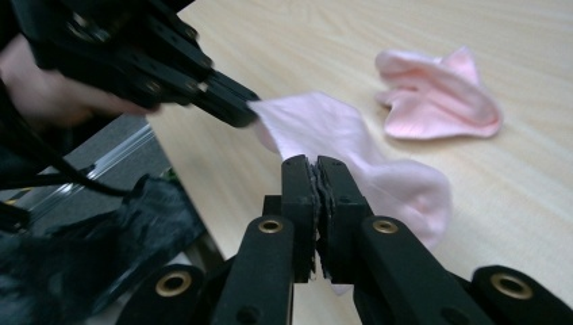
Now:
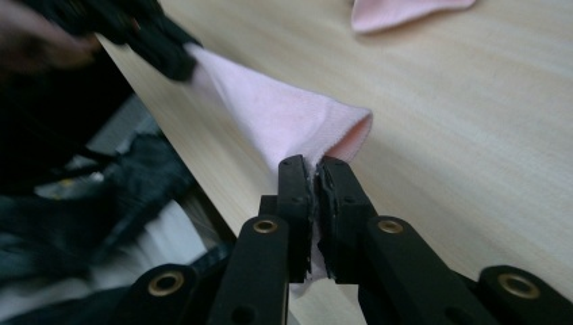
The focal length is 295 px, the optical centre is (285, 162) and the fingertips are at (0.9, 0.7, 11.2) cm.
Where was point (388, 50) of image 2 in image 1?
[415, 157]
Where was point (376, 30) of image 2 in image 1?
[407, 138]
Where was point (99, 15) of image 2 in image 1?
[172, 86]
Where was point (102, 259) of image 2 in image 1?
[100, 310]
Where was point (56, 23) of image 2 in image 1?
[129, 101]
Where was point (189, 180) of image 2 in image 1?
[199, 231]
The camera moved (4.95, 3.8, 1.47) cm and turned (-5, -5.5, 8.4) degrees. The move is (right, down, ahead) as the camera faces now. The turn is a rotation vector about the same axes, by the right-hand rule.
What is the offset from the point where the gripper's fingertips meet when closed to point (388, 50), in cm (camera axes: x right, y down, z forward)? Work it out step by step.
Match in image 1: (415, 157)
Lens distortion: small
With the camera's turn undone = (415, 157) rotated by (5, 5.5, -8.4) degrees = (447, 108)
Shift in x = 447 - 388 = 59 px
Pixels from centre = 447 - 285 = 162 px
Depth = (focal length · move right - pixels from centre · move ahead) / shift = (295 · 4.95 - 162 · 1.47) / 59 = (1460.25 - 238.14) / 59 = 1222.11 / 59 = 20.7 cm
Right of the camera = (x - centre x) · depth / focal length = (388 - 285) · 20.7 / 295 = 7.2 cm
Down from the camera = (y - centre y) · depth / focal length = (50 - 162) · 20.7 / 295 = -7.9 cm
Offset = (right, down, depth) - fingertips = (7.2, -7.9, 20.7) - (0.9, 0.7, 11.2) = (6.3, -8.6, 9.5) cm
Is that point where the fingertips would close? no
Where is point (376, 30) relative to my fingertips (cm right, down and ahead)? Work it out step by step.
Match in image 1: (407, 138)
Lens distortion: small
With the camera's turn undone = (407, 138) rotated by (5, 5.5, -8.4) degrees = (436, 89)
Shift in x = 436 - 376 = 60 px
Pixels from centre = 436 - 285 = 151 px
Depth = (focal length · move right - pixels from centre · move ahead) / shift = (295 · 4.95 - 151 · 1.47) / 60 = (1460.25 - 221.97) / 60 = 1238.28 / 60 = 20.6 cm
Right of the camera = (x - centre x) · depth / focal length = (376 - 285) · 20.6 / 295 = 6.4 cm
Down from the camera = (y - centre y) · depth / focal length = (30 - 162) · 20.6 / 295 = -9.2 cm
Offset = (right, down, depth) - fingertips = (6.4, -9.2, 20.6) - (0.9, 0.7, 11.2) = (5.5, -9.9, 9.4) cm
Is that point where the fingertips would close? no
